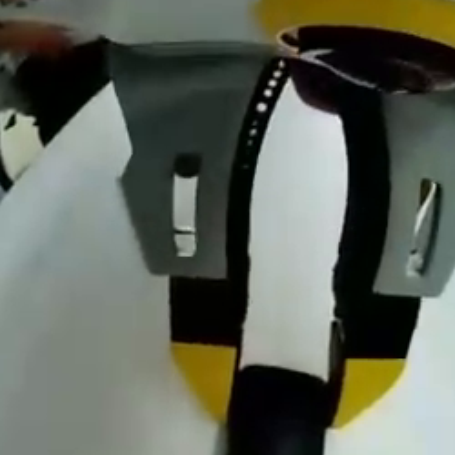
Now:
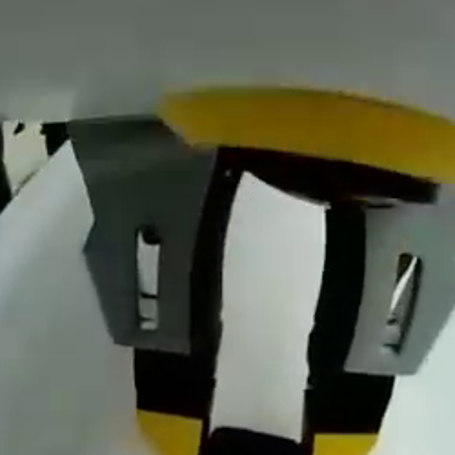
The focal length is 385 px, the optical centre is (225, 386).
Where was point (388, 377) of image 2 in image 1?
[414, 299]
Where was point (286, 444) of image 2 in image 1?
[314, 381]
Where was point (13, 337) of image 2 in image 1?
[30, 302]
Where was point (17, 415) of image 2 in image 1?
[37, 377]
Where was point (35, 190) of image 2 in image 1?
[42, 166]
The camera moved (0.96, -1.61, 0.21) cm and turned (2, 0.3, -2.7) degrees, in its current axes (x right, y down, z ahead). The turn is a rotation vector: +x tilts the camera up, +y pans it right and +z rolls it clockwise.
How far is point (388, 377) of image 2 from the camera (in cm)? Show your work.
Same point in image 1: (414, 299)
Lens distortion: too large to triangulate
Estimated depth ~ 9.7 cm
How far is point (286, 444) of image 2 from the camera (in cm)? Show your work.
Same point in image 1: (314, 381)
Lens distortion: small
Corrected for the turn = (314, 381) rotated by (-2, -0.3, 2.7) degrees = (312, 399)
Parallax in y = 399 - 444 = -45 px
Pixels from centre = 399 - 386 = 13 px
Depth = (focal length * move down - pixels from centre * move ahead) / parallax = (385 * (-1.61) - 13 * 0.21) / (-45) = (-619.85 - 2.73) / (-45) = -622.58 / (-45) = 13.8 cm
